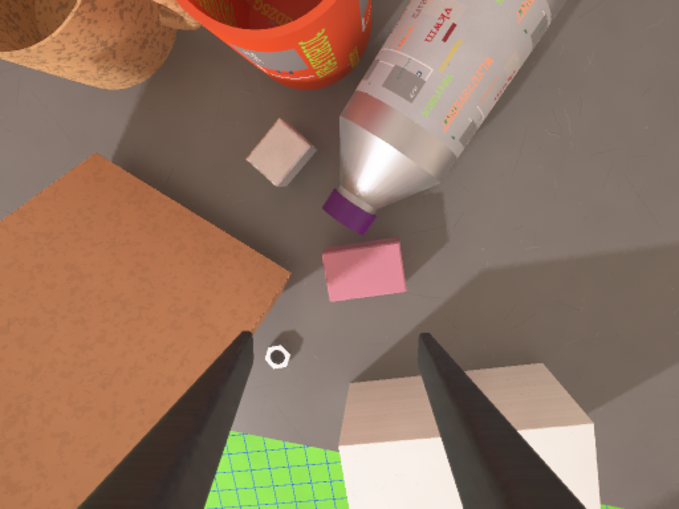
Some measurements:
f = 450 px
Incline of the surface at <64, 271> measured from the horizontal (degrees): 48°
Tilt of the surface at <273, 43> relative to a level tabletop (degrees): 90°
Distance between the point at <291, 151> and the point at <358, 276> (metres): 0.09m
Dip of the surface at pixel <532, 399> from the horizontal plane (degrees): 90°
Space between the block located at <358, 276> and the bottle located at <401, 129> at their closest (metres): 0.01m
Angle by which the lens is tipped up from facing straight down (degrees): 11°
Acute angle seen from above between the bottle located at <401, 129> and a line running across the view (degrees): 57°
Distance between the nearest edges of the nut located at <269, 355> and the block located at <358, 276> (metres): 0.05m
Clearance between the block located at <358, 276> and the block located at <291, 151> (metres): 0.05m
